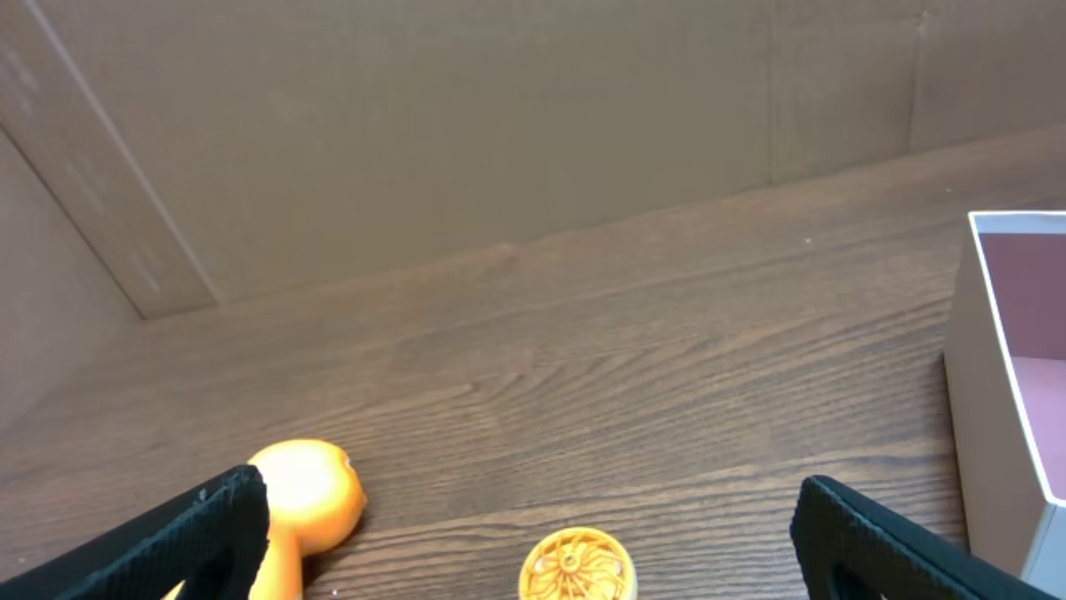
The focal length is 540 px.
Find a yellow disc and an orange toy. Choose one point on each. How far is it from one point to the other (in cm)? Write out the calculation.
Yellow disc: pixel (578, 564), depth ≈ 23.7 cm
Orange toy: pixel (317, 499), depth ≈ 27.9 cm
Difference across the image ≈ 13.3 cm
Depth difference = 27.9 - 23.7 = 4.2 cm
Total distance = √(difference across the image² + depth difference²) = √(13.3² + 4.2²) = 13.9 cm
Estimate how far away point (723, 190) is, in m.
0.592
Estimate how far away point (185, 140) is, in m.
0.551
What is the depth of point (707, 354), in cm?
37.4
